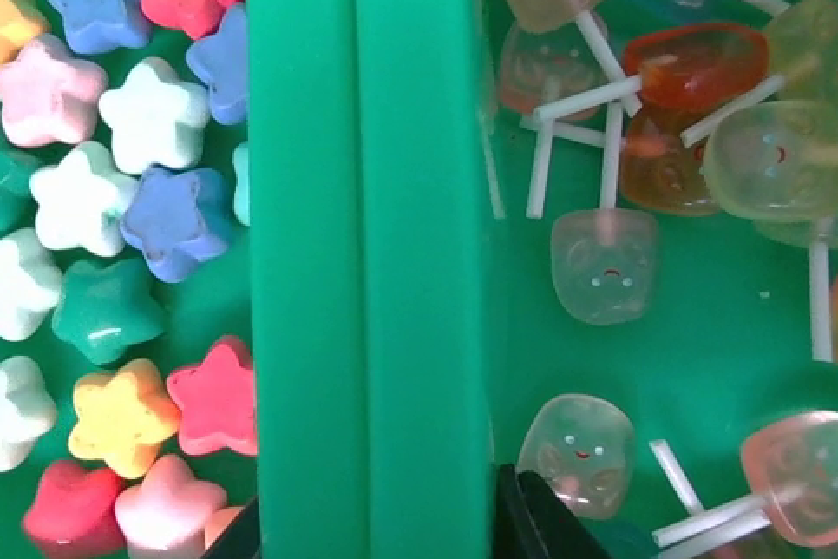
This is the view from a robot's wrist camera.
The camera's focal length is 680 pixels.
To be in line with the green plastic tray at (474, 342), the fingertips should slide 8 mm right.
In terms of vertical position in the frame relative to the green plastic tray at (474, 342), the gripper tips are further down.
